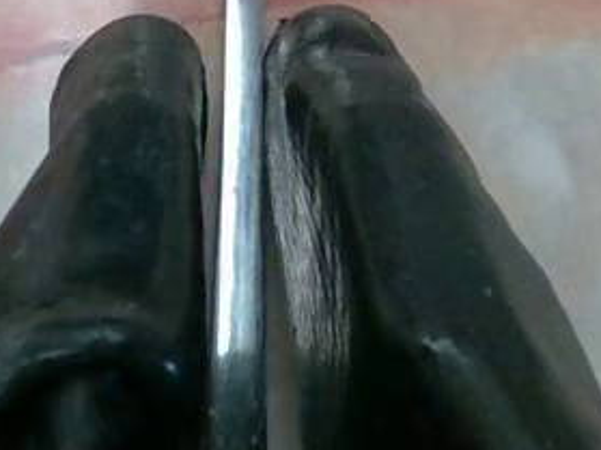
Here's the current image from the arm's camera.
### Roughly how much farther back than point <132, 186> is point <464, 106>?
About 4.5 cm.

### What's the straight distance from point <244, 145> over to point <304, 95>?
approx 2.1 cm

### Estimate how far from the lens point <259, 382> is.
Its depth is about 8.4 cm.

